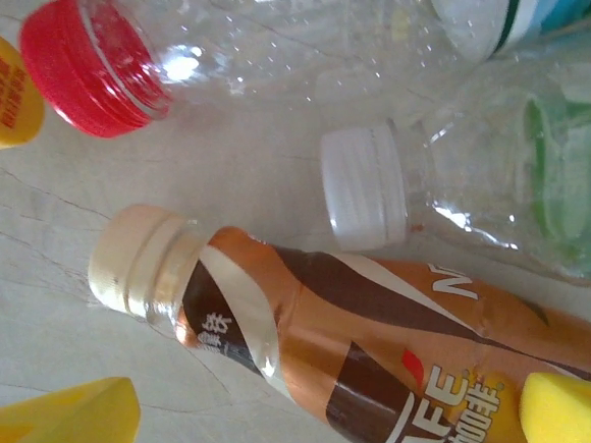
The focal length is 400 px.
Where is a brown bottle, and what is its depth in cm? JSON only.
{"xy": [387, 347], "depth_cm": 9.5}
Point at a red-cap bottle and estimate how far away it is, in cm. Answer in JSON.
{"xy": [97, 66], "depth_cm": 8.8}
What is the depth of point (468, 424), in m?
0.091
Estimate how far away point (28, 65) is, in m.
0.088
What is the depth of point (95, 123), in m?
0.097
